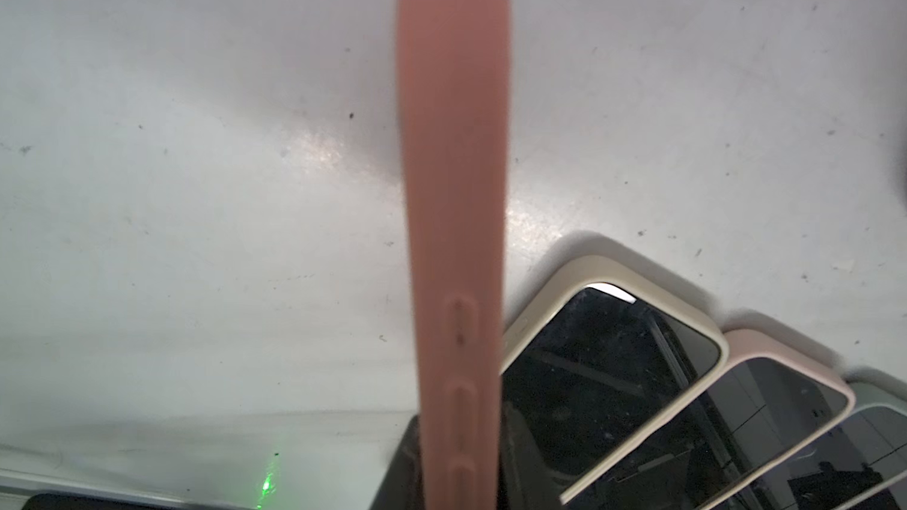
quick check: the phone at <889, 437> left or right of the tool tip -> right
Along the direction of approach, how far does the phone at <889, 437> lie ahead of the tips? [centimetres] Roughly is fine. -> 6 centimetres
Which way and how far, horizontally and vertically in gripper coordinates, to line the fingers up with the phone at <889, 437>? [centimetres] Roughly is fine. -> right: 21 centimetres, then down: 9 centimetres
